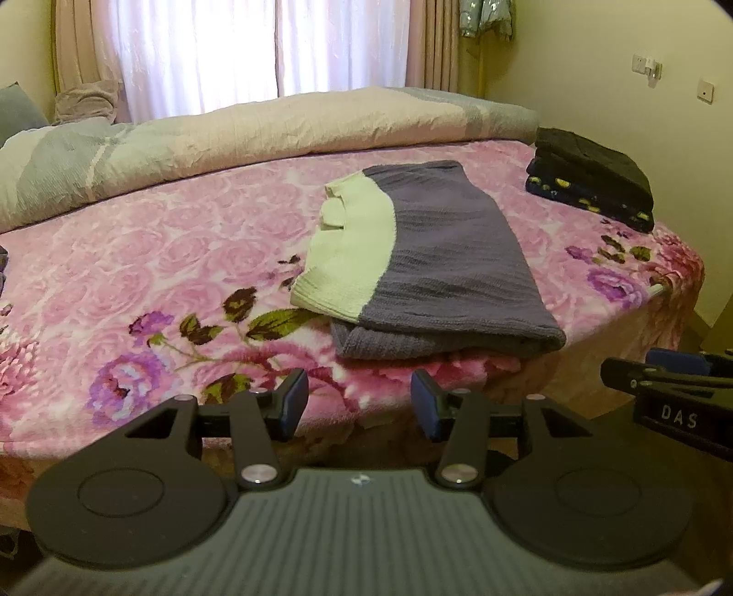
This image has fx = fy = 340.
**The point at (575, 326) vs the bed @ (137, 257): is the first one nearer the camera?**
Yes.

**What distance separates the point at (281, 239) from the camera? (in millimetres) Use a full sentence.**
The z-distance from the camera to the point at (281, 239) is 501 mm.

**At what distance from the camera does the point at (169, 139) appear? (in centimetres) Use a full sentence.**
The distance between the lens and the point at (169, 139) is 77.5 cm.

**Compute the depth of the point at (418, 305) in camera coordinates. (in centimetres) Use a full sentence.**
The camera sees the point at (418, 305) at a depth of 32.5 cm.

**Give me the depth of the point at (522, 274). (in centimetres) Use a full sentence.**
From the lens, the point at (522, 274) is about 35.8 cm away.

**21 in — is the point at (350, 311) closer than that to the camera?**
Yes.

